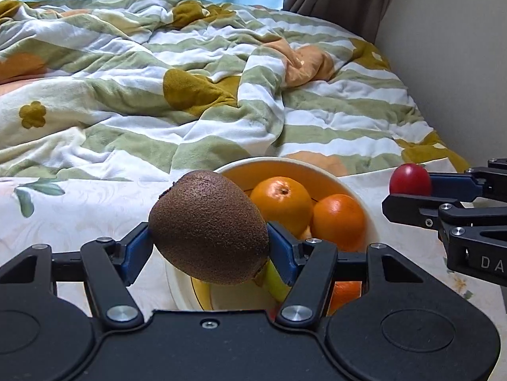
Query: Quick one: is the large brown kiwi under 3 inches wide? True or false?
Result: True.
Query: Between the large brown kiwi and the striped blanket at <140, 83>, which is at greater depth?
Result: I think the striped blanket.
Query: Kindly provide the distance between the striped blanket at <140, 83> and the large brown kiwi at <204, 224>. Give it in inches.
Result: That's roughly 22.0 inches.
